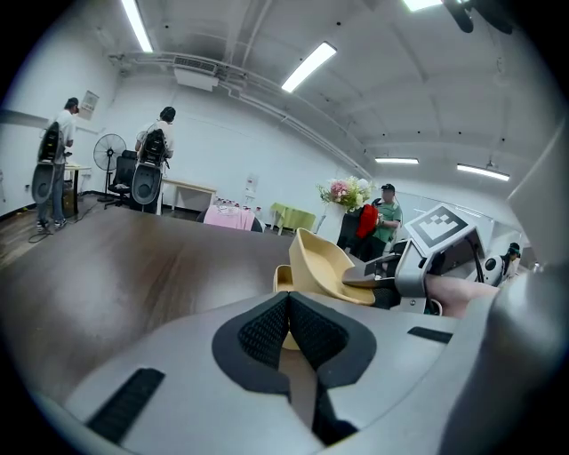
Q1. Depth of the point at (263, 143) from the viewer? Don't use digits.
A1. Ten feet.

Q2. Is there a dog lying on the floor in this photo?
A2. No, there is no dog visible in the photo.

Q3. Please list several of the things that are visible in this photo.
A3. Gripper, tables, people, fan, flowers, ceiling lights

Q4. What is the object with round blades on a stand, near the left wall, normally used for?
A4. Circulating air to cool people

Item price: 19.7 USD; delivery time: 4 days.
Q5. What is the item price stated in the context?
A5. The stated item price is 19.7 USD.

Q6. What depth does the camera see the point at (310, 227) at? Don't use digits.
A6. Eleven feet.

